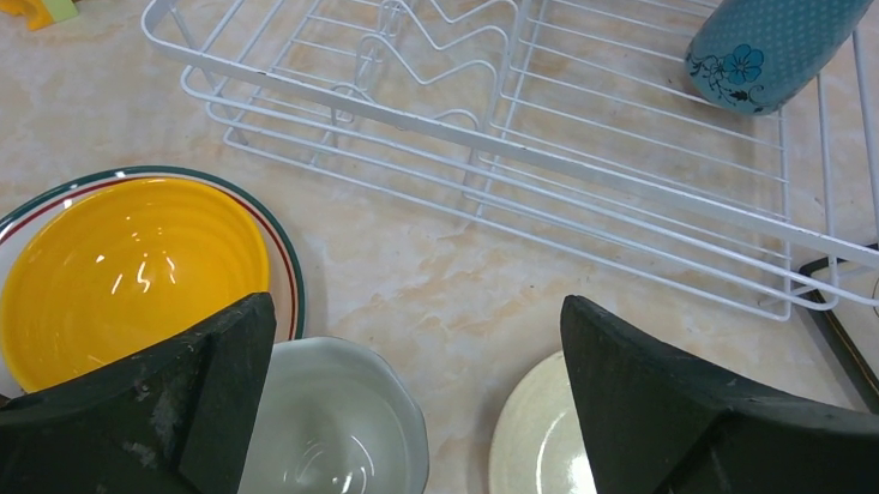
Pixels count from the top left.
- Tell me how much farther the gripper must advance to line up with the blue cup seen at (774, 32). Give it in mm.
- Close to 229 mm.
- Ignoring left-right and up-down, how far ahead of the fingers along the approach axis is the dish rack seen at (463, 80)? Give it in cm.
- Around 27.7 cm to go.
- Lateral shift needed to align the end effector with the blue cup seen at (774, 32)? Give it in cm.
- Just about 22.7 cm to the right.
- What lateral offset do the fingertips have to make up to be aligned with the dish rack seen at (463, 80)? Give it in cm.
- Just about 3.8 cm to the right.
